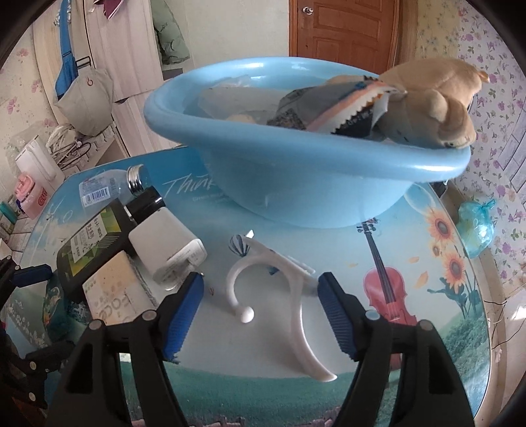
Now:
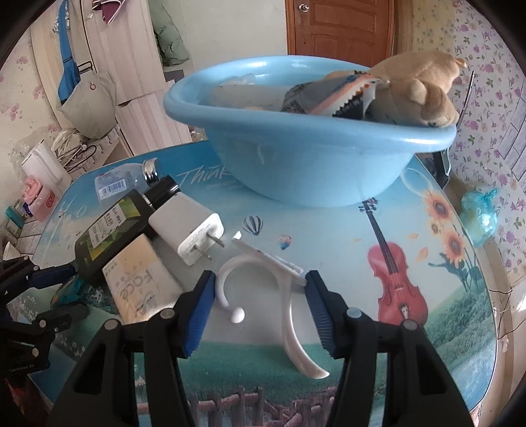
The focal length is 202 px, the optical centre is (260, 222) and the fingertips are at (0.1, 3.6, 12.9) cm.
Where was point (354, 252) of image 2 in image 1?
[349, 279]
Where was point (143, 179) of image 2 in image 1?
[127, 188]
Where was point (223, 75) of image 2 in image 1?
[215, 76]
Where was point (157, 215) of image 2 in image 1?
[138, 232]
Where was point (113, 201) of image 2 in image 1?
[96, 210]
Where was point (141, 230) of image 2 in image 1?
[120, 247]
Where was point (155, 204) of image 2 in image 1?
[136, 218]
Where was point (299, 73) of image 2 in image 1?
[299, 76]
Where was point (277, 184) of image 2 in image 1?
[269, 202]
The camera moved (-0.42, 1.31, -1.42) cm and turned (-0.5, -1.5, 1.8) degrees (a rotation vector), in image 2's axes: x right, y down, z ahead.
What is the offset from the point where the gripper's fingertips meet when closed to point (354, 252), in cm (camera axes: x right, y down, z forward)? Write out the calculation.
Same point in image 1: (349, 279)
Lens distortion: too large to triangulate
Depth by eye ≈ 13.5 cm
Right of the camera ≈ 6.8 cm
Down from the camera ≈ 2.2 cm
Offset = (right, down, depth) − fingertips = (6.8, 2.2, 13.5) − (0.1, 3.6, 12.9) = (6.7, -1.4, 0.6) cm
Between the fingers? no
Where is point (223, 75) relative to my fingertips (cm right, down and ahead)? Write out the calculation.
Same point in image 1: (215, 76)
Lens distortion: too large to triangulate
Depth by eye ≈ 18.4 cm
Right of the camera ≈ -4.3 cm
Down from the camera ≈ -16.8 cm
Offset = (right, down, depth) − fingertips = (-4.3, -16.8, 18.4) − (0.1, 3.6, 12.9) = (-4.4, -20.4, 5.5) cm
Between the fingers? no
